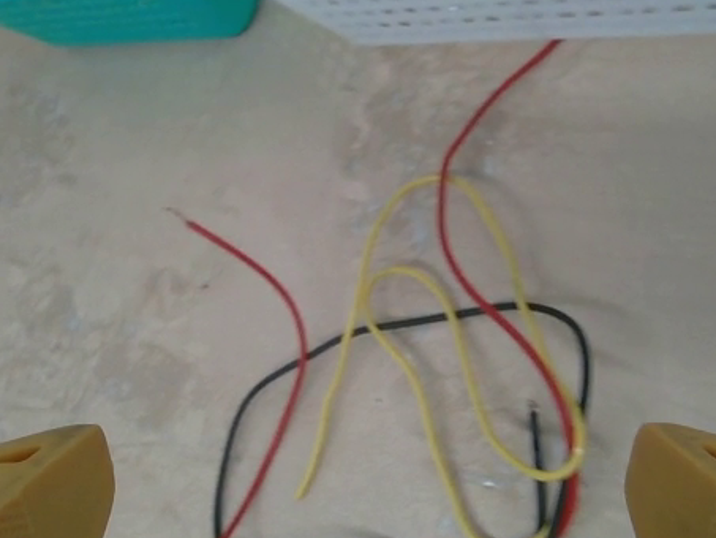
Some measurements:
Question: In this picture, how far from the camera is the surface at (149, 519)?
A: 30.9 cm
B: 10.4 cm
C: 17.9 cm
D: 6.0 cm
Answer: A

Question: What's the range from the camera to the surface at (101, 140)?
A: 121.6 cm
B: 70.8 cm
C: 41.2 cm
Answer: C

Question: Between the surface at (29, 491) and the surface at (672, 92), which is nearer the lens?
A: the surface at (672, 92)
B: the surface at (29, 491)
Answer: B

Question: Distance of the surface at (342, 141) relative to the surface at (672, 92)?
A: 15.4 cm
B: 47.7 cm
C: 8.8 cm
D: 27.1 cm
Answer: A

